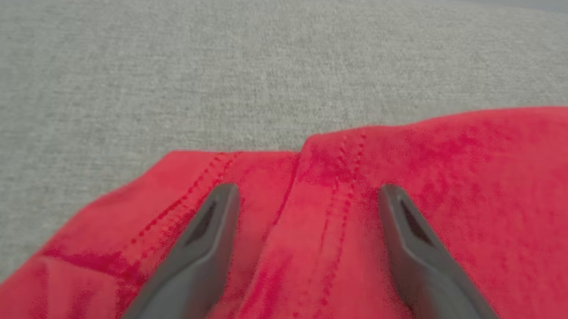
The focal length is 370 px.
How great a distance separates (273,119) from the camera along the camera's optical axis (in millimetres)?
124

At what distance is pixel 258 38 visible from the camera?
0.504 ft

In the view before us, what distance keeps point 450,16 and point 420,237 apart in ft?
0.445

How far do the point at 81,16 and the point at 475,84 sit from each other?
0.160 m

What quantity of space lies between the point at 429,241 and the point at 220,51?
106 mm

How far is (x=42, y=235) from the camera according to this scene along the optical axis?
96mm

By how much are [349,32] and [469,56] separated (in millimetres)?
53

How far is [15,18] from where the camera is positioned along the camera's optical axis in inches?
6.01

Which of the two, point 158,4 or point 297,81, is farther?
point 158,4

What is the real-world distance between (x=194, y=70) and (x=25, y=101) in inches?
2.10

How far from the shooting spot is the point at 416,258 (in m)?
0.076

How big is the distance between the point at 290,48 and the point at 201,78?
38 millimetres

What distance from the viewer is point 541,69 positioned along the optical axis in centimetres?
15.2

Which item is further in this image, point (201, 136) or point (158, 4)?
point (158, 4)

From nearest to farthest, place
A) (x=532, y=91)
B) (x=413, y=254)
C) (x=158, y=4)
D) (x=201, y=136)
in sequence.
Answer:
(x=413, y=254) → (x=201, y=136) → (x=532, y=91) → (x=158, y=4)

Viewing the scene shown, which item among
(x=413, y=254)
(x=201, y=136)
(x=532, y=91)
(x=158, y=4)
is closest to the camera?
(x=413, y=254)

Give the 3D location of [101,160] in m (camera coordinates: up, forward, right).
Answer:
(0.000, 0.111, -0.052)

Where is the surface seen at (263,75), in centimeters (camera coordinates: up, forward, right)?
(3.0, 13.8, -0.7)

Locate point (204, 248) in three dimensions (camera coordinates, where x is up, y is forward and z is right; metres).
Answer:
(-0.019, 0.081, -0.017)

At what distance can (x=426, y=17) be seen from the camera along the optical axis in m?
0.172

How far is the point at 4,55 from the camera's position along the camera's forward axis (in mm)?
138

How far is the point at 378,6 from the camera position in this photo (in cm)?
17.7

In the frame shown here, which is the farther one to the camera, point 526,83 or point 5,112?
point 526,83
